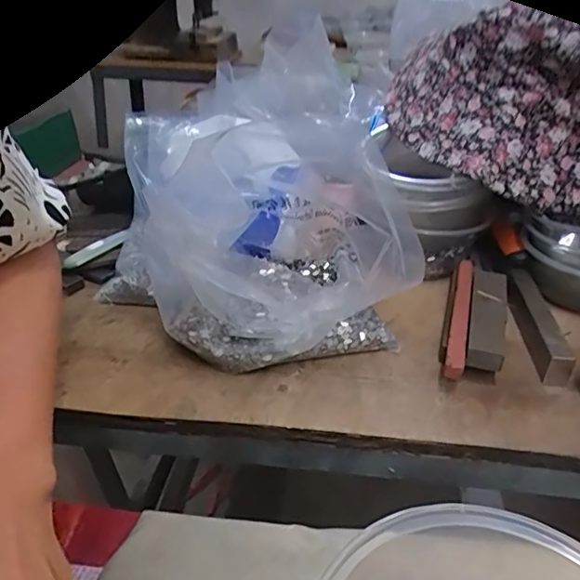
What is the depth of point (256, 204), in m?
0.37
